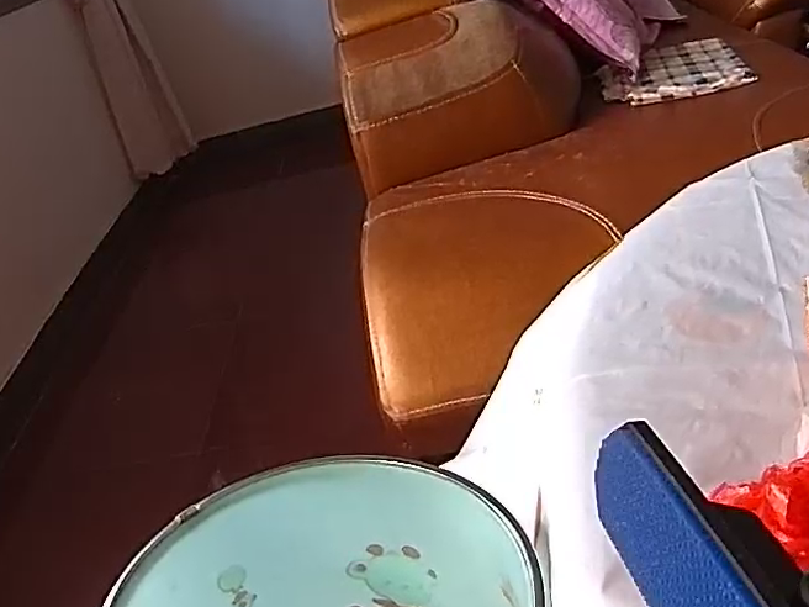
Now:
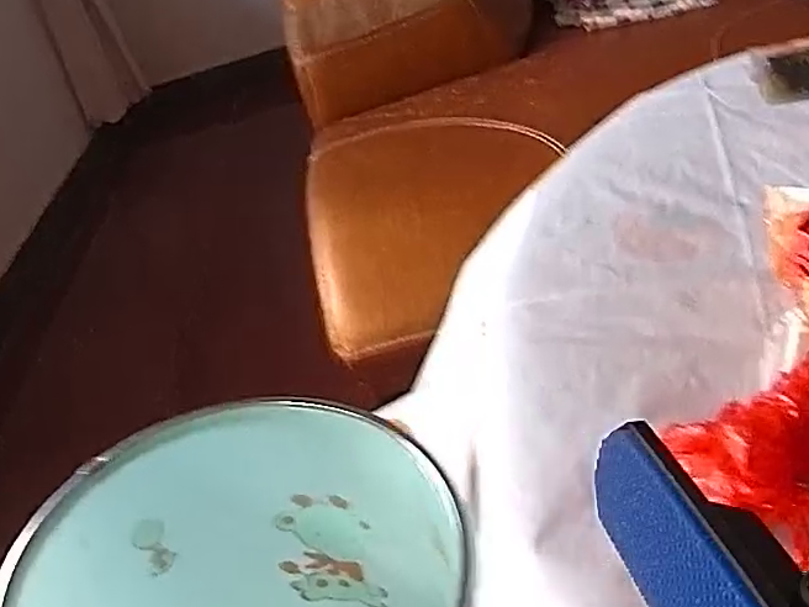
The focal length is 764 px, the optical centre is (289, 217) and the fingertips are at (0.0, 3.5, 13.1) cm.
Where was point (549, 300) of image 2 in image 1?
[610, 375]
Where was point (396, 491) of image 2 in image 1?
[469, 544]
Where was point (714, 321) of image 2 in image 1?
[757, 397]
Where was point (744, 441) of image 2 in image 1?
[784, 498]
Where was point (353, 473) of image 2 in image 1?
[428, 526]
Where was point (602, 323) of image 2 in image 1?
[658, 398]
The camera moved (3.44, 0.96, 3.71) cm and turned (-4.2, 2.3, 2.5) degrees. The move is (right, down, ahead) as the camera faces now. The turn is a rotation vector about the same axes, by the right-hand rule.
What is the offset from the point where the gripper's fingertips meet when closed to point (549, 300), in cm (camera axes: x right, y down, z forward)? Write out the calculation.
Same point in image 1: (610, 375)
Lens distortion: too large to triangulate
Depth ≈ 35.7 cm
Right of the camera ≈ 12.7 cm
Down from the camera ≈ 4.1 cm
From the fingertips = (right, down, depth) - fingertips = (12.7, 4.1, 35.7) - (0.0, 3.5, 13.1) = (12.7, 0.6, 22.6) cm
Between the fingers? no
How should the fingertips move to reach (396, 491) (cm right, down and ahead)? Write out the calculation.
Same point in image 1: (469, 544)
Lens distortion: too large to triangulate
Depth ≈ 35.4 cm
Right of the camera ≈ 5.2 cm
Down from the camera ≈ 13.4 cm
From the fingertips = (right, down, depth) - fingertips = (5.2, 13.4, 35.4) - (0.0, 3.5, 13.1) = (5.2, 9.9, 22.3) cm
Between the fingers? no
